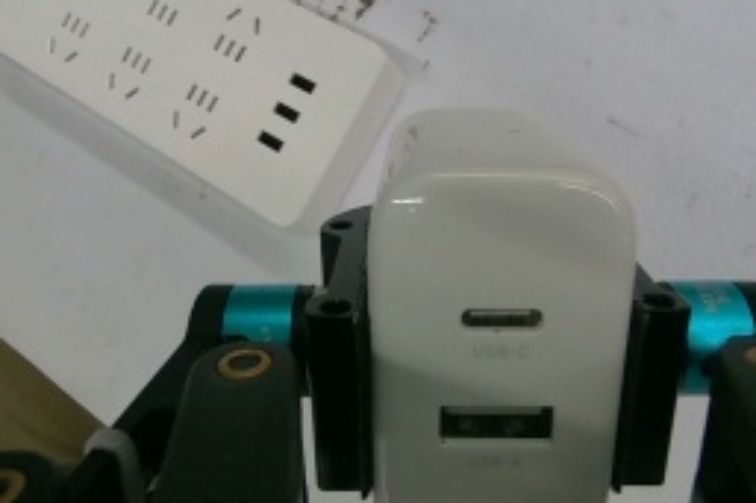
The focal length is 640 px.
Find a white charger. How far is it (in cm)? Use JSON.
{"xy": [501, 230], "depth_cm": 7.3}
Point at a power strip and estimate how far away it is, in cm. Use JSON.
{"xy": [248, 89], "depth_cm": 27.7}
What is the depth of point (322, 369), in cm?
8.0
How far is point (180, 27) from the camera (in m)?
0.29
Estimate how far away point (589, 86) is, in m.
0.27
